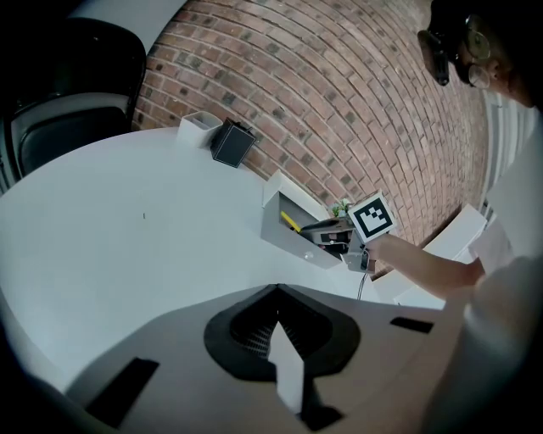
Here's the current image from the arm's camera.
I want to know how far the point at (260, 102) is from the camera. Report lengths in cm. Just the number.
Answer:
34.7
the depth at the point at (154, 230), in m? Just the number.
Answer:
0.129
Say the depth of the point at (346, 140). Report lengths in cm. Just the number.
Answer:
40.9
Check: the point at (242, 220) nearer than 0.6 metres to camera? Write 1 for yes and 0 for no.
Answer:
1
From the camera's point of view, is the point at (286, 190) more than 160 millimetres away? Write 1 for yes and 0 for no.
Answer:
1
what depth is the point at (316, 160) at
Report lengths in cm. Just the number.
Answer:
46.7
